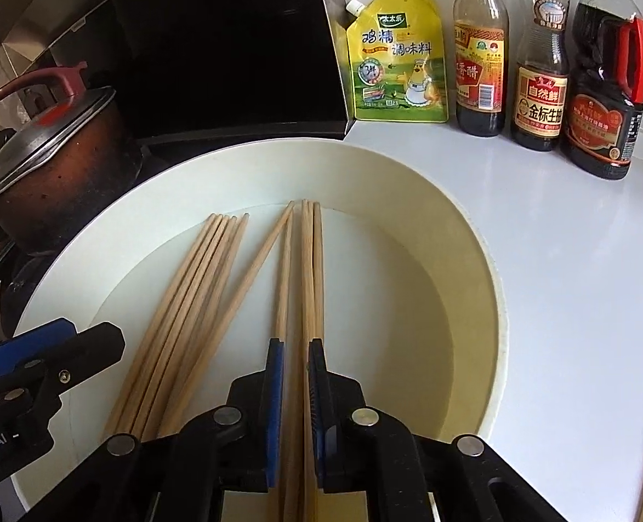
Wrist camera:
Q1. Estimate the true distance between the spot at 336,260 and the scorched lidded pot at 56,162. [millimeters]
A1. 241 mm.

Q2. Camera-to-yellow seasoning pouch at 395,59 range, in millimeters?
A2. 366 mm.

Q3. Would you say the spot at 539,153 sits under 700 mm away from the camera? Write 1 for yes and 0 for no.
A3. 1

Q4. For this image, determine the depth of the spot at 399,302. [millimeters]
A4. 195 mm.

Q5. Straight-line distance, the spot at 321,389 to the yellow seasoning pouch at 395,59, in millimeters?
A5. 413 mm.

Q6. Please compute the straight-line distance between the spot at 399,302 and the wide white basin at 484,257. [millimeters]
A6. 70 mm.

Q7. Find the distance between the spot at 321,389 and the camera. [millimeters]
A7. 89 mm.

